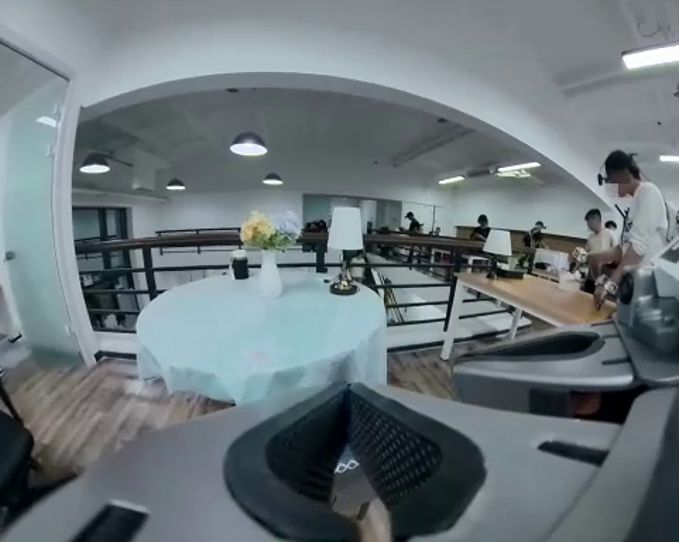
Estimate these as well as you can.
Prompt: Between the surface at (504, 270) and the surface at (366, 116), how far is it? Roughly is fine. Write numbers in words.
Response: four hundred nine centimetres

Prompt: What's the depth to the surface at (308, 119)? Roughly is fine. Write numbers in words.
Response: three hundred ninety-three centimetres

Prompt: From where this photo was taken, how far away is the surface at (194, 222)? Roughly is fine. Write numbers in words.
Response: five hundred nine centimetres

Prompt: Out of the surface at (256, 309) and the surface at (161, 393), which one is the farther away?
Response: the surface at (161, 393)

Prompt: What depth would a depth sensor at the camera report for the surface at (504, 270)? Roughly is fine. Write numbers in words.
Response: one hundred forty-five centimetres

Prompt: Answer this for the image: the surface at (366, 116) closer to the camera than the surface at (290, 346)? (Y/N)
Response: N

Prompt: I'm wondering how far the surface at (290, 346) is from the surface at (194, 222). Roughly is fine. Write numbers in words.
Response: six hundred thirteen centimetres

